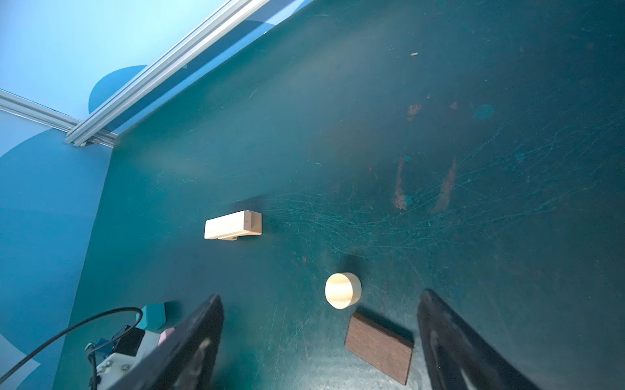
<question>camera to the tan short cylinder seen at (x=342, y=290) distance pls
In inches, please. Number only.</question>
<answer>8.6</answer>
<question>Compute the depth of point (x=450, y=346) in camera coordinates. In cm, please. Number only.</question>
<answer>7.3</answer>
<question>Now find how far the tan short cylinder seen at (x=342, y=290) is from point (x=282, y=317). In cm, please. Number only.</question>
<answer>10.6</answer>
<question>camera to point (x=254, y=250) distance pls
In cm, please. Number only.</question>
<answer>32.4</answer>
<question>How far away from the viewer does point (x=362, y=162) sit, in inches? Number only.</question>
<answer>11.1</answer>
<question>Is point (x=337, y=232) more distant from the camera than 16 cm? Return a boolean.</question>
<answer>true</answer>
